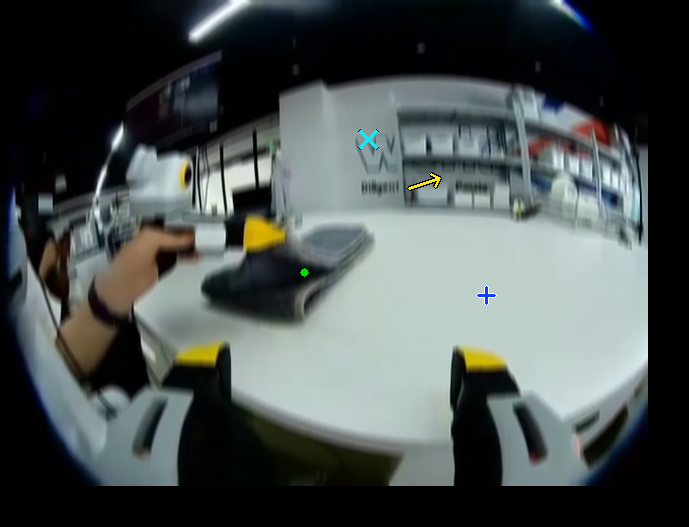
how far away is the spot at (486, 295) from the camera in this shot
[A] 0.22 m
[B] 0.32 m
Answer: [A]
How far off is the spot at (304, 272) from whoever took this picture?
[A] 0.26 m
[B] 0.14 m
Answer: [A]
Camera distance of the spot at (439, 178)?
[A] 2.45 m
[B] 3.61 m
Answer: [A]
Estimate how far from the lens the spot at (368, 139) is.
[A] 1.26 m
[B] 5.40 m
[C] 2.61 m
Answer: [C]
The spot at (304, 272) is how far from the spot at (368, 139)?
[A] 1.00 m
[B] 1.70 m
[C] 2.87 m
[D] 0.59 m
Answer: [C]
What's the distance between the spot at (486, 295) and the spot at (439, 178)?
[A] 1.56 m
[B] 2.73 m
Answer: [B]
